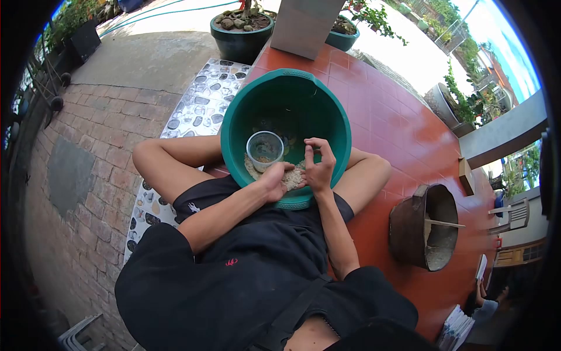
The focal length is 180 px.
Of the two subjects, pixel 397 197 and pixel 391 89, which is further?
pixel 391 89

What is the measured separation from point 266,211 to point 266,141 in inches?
9.44

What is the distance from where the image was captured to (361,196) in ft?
1.665

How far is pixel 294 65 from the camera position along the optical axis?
2.607 ft

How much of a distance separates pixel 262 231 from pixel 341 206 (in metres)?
0.256

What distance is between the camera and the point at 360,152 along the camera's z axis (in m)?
0.576

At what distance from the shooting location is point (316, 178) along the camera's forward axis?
0.409m

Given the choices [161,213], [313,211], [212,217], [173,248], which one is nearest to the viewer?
[173,248]

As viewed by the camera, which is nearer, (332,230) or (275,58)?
(332,230)

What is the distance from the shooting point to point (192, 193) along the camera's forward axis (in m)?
0.431

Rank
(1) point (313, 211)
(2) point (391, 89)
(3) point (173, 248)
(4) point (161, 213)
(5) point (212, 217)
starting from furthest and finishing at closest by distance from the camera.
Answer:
1. (2) point (391, 89)
2. (4) point (161, 213)
3. (1) point (313, 211)
4. (5) point (212, 217)
5. (3) point (173, 248)

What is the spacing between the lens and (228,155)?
1.316 ft

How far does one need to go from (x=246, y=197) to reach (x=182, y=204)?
19.1 centimetres

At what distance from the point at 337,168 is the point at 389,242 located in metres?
0.431

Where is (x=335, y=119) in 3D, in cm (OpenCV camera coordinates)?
(16.3, -15.6, 47.9)

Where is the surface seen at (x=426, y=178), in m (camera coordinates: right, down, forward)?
(0.898, 0.021, 0.814)

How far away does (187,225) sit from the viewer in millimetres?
350

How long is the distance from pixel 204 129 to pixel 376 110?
859 millimetres

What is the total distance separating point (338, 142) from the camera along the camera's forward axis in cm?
48.6

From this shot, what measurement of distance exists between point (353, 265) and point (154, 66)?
1502mm

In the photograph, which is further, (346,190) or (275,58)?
(275,58)

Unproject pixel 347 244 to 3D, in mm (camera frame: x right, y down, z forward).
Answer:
(177, 178, 412)

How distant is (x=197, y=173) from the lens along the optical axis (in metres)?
0.473
